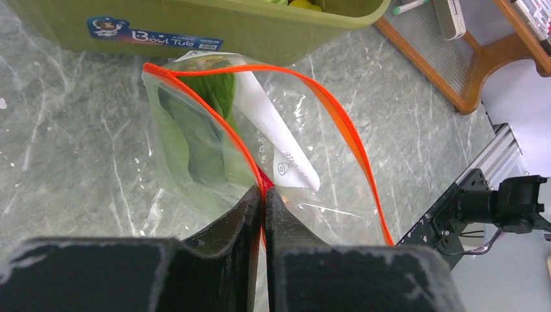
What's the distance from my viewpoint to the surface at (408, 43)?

53.1 cm

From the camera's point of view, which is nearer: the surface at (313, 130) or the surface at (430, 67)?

the surface at (313, 130)

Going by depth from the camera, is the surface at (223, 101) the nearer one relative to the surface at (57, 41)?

yes

